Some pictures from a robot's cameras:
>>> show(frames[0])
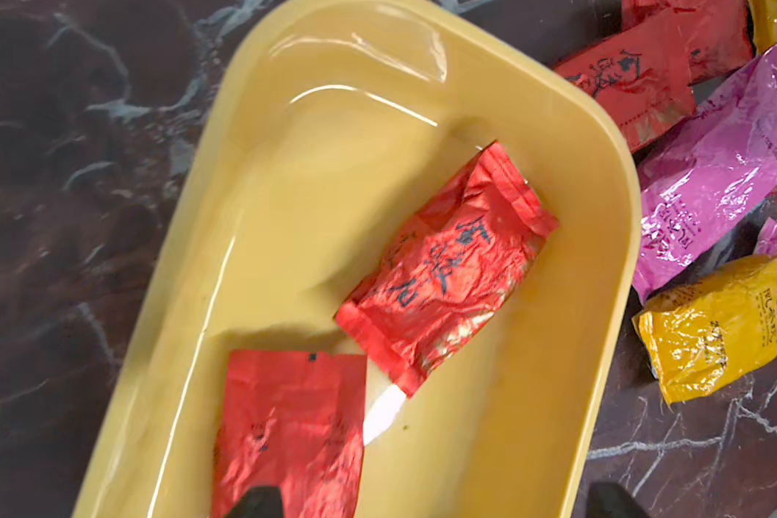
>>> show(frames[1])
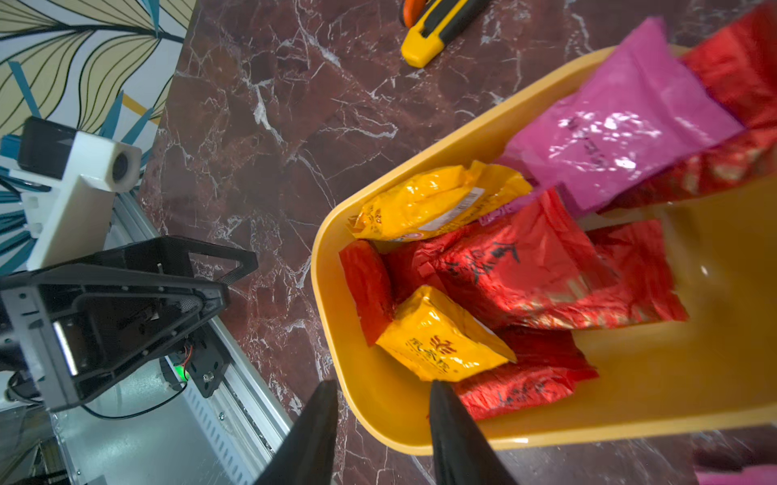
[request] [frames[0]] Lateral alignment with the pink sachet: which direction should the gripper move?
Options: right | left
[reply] right
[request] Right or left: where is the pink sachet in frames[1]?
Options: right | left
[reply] right
